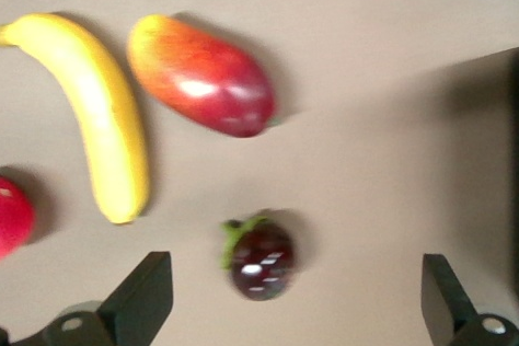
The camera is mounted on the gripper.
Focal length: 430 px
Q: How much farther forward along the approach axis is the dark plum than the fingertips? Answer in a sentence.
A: Depth-wise, along the approach, the dark plum lies in front of the fingers by 15.5 cm.
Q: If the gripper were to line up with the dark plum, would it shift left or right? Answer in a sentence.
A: From the hand's current position, the dark plum is to the left.
